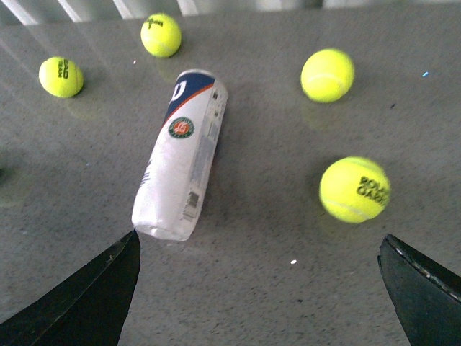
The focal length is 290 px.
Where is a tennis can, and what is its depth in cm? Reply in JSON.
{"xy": [184, 157], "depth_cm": 32.0}
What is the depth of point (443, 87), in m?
0.38
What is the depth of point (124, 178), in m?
0.41
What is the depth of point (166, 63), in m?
0.52
